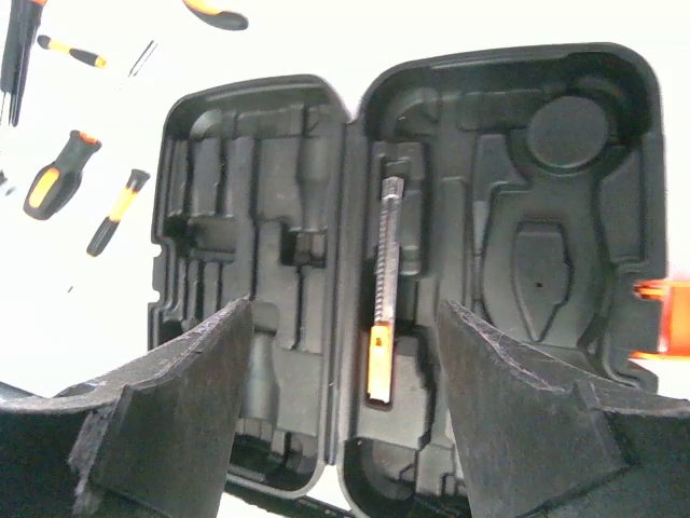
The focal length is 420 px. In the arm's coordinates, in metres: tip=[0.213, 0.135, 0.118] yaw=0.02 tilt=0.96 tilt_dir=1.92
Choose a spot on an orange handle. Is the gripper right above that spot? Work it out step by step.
Orange handle: at (380, 365)
Spot straight below the gripper: (420, 286)
Error right in the image ≈ -0.018 m
Error up in the image ≈ -0.043 m
Image right, in the arm's axes = (cos(yaw), sin(yaw)) = (cos(0.02), sin(0.02)) = (1.000, 0.020)
Image up, in the arm's axes = (-sin(yaw), cos(yaw)) = (-0.020, 1.000)
Move = error right · image right + error up · image up = -0.018 · (1.000, 0.020) + (-0.043) · (-0.020, 1.000) = (-0.017, -0.043) m
New position = tip + move = (0.213, 0.135) + (-0.017, -0.043) = (0.196, 0.092) m
Distance to move = √((-0.017)² + (-0.043)²) = 0.046 m
Lined up (within 0.02 m)? 0.046 ≥ 0.02, so no
